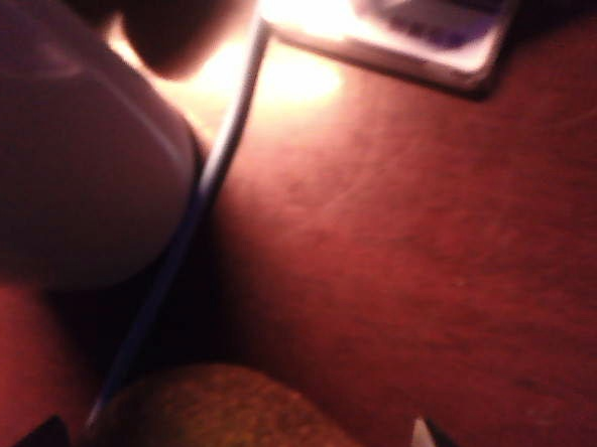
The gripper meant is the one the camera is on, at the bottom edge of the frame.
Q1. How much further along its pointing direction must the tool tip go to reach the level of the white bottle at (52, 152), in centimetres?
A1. 1.1 centimetres

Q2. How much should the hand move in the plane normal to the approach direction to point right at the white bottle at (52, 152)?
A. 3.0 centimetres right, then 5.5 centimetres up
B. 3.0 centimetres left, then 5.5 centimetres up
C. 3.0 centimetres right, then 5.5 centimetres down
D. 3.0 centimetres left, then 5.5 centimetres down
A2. B

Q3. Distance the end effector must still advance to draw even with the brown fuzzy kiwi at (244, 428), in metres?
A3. 0.007 metres

